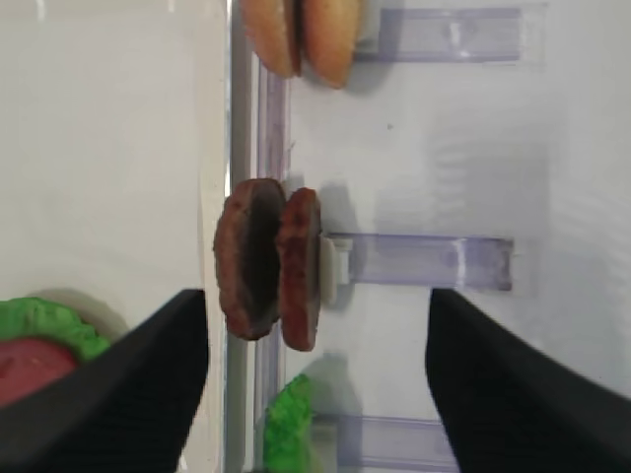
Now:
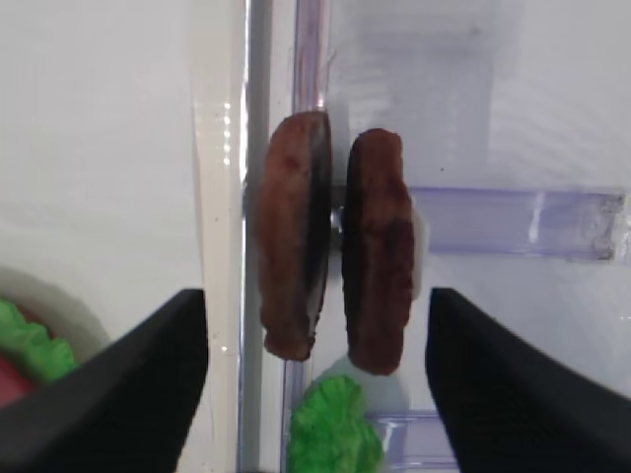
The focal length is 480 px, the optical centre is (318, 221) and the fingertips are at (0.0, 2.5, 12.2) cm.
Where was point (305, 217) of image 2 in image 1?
[244, 237]
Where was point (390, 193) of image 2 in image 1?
[295, 222]
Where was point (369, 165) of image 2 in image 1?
[288, 208]
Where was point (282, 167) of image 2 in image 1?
[231, 207]
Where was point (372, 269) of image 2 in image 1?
[282, 268]
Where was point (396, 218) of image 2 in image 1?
[295, 235]
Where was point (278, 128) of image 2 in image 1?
[235, 187]
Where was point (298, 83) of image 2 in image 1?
[269, 163]
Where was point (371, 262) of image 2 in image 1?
[281, 263]
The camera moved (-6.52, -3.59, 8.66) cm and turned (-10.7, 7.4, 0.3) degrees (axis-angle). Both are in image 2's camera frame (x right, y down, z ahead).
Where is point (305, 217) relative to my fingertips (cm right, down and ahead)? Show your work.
Same point in image 1: (244, 237)
Lens distortion: small
Without the rotation = (244, 237) rotated by (10.7, -7.4, -0.3) degrees = (177, 146)
Shift in x = 177 - 305 = -128 px
Pixels from centre = 177 - 318 = -141 px
Depth = (focal length × move right - pixels from centre × move ahead) / shift = (480 × (-6.52) - (-141) × 8.66) / (-128) = (-3129.6 - (-1221.06)) / (-128) = -1908.54 / (-128) = 14.9 cm
Right of the camera = (x - centre x) × depth / focal length = (305 - 318) × 14.9 / 480 = -0.4 cm
Down from the camera = (y - centre y) × depth / focal length = (217 - 221) × 14.9 / 480 = -0.1 cm
From the fingertips = (right, down, depth) - fingertips = (-0.4, -0.1, 14.9) - (0.0, 2.5, 12.2) = (-0.4, -2.6, 2.7) cm
Between the fingers? no
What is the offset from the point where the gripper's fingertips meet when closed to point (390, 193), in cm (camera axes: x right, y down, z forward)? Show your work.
Same point in image 1: (295, 222)
Lens distortion: small
Without the rotation = (295, 222) rotated by (10.7, -7.4, -0.3) degrees = (231, 131)
Shift in x = 231 - 390 = -159 px
Pixels from centre = 231 - 318 = -87 px
Depth = (focal length × move right - pixels from centre × move ahead) / shift = (480 × (-6.52) - (-87) × 8.66) / (-159) = (-3129.6 - (-753.42)) / (-159) = -2376.18 / (-159) = 14.9 cm
Right of the camera = (x - centre x) × depth / focal length = (390 - 318) × 14.9 / 480 = 2.2 cm
Down from the camera = (y - centre y) × depth / focal length = (193 - 221) × 14.9 / 480 = -0.9 cm
From the fingertips = (right, down, depth) - fingertips = (2.2, -0.9, 14.9) - (0.0, 2.5, 12.2) = (2.2, -3.4, 2.7) cm
Between the fingers? no
